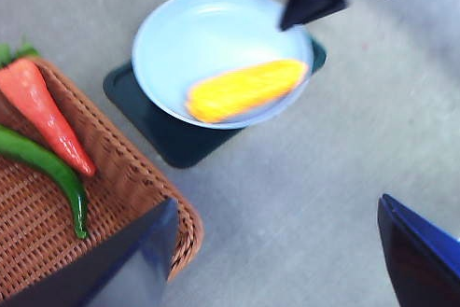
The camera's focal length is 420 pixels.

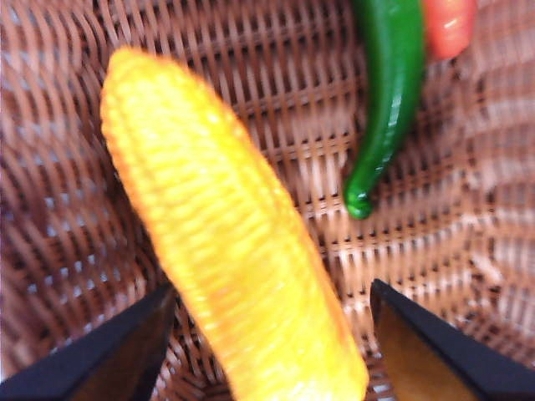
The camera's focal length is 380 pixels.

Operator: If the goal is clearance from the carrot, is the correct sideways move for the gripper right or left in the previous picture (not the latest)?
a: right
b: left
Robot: a
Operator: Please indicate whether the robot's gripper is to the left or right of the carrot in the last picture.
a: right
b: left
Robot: b
